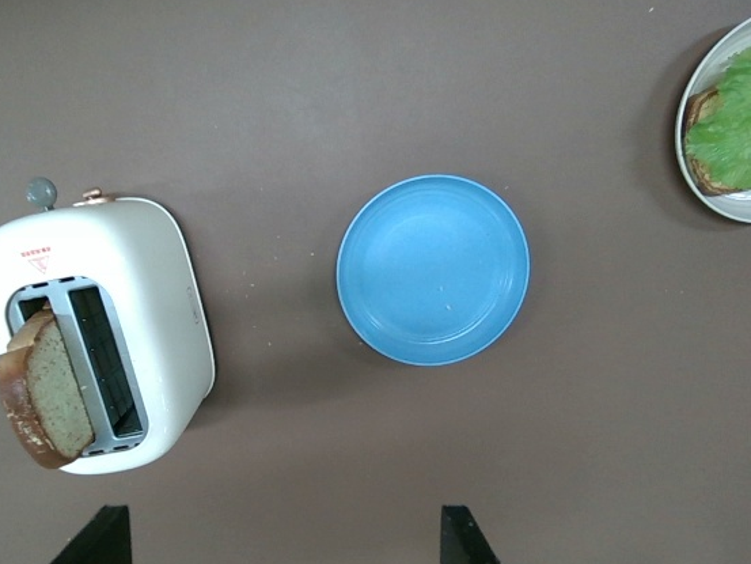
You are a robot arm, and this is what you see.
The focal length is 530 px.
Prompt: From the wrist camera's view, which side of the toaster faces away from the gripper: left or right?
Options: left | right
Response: left

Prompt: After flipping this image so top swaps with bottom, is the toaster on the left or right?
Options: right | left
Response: left

